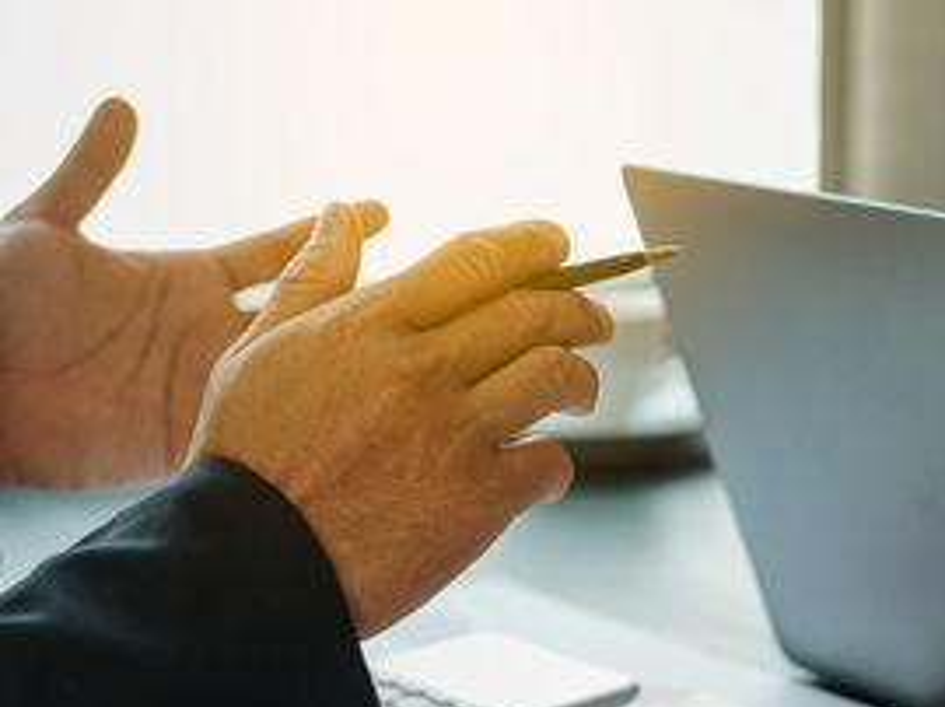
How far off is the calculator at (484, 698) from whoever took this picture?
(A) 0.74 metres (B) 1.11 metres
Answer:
B
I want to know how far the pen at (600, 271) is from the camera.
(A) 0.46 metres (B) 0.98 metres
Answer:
B
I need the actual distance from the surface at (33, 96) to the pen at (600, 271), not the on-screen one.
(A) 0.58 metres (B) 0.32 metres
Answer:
A
